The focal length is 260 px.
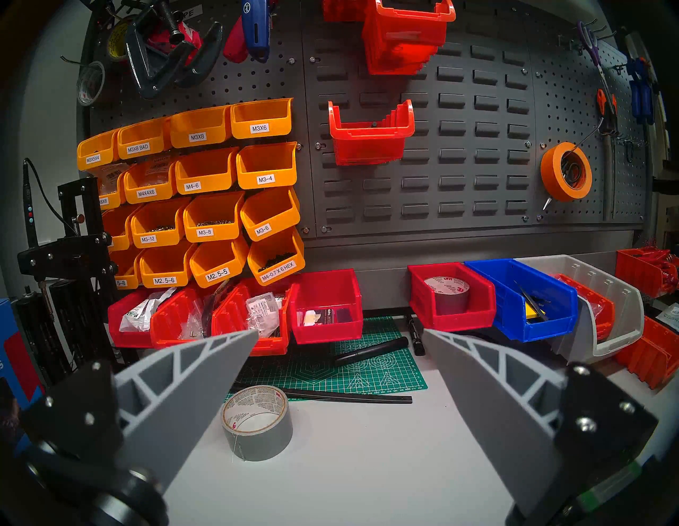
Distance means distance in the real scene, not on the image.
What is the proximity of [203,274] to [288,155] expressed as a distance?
0.248 m

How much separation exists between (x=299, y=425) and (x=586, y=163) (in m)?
0.713

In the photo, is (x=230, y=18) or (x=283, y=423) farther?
(x=230, y=18)

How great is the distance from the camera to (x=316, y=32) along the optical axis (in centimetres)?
39.5

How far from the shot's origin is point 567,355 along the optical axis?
36.4cm

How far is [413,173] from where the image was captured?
47.1 cm

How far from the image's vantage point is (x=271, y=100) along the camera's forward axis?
15.87 inches

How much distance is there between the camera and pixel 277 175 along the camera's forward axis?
38.8cm

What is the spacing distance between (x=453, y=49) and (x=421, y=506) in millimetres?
688

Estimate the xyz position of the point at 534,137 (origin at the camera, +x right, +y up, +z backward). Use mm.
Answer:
(399, 258, -458)

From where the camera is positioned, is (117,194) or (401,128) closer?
(401,128)

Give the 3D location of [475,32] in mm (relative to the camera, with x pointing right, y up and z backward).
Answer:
(263, 446, -398)

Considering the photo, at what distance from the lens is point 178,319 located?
38.6 cm

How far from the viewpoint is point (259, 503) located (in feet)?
0.769

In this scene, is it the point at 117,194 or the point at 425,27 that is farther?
the point at 117,194

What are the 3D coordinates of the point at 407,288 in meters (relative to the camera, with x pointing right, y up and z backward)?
(0.135, -0.047, -0.504)

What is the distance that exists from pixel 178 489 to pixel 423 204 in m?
0.574

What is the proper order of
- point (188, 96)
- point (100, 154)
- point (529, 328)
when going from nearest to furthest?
1. point (529, 328)
2. point (100, 154)
3. point (188, 96)

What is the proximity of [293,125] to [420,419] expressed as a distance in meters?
0.513

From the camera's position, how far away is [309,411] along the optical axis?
364mm

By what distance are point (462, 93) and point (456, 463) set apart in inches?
23.02

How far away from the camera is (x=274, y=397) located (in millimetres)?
348

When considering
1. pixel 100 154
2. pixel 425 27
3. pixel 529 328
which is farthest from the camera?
pixel 100 154
